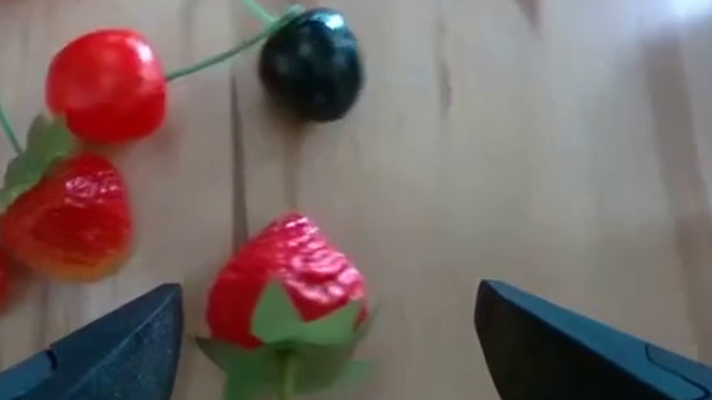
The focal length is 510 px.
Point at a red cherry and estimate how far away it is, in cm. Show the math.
Position in the image: (105, 85)
Opposite edges: (46, 86), (165, 86)
Size in pixels = 165 − 46 = 119 px
Actual size ≈ 2.4 cm
Distance from the camera = focal length × actual size / size in pixels = 510 × 2.4 / 119 = 10.3 cm
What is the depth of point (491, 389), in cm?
12.2
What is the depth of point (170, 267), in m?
0.116
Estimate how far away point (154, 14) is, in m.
0.126
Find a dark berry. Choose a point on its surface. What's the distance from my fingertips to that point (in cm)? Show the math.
Where the fingertips would meet: at (342, 309), depth ≈ 10.9 cm
Dark berry: at (308, 63), depth ≈ 11.0 cm
Ahead = object depth − fingertip depth = 11.0 − 10.9 = 0.1 cm
Right of the fingertips ≈ -0.7 cm
Down from the fingertips ≈ -5.3 cm
Total distance = √(ahead² + right² + down²) = √(0.1² + (-0.7)² + (-5.3)²) = 5.3 cm
